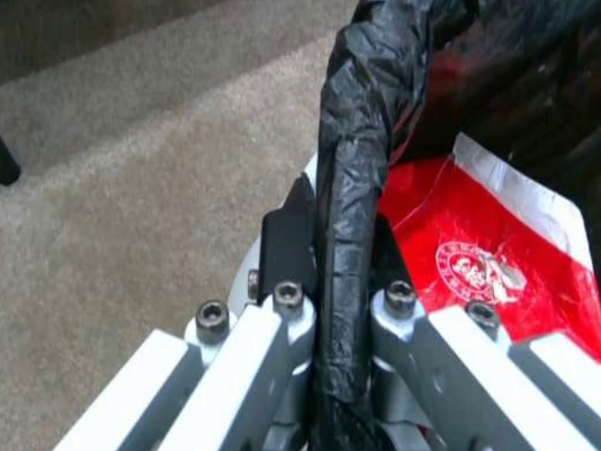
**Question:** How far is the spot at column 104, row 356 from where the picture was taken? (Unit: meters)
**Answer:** roughly 0.382 meters

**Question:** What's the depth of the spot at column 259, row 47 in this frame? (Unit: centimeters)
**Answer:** roughly 58.9 centimeters

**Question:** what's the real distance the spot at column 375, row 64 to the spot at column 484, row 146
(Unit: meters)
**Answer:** roughly 0.126 meters

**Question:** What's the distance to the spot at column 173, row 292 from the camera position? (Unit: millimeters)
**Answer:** roughly 422 millimeters

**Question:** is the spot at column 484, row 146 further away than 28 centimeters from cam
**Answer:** no

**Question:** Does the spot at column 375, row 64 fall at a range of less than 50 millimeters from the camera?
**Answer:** no

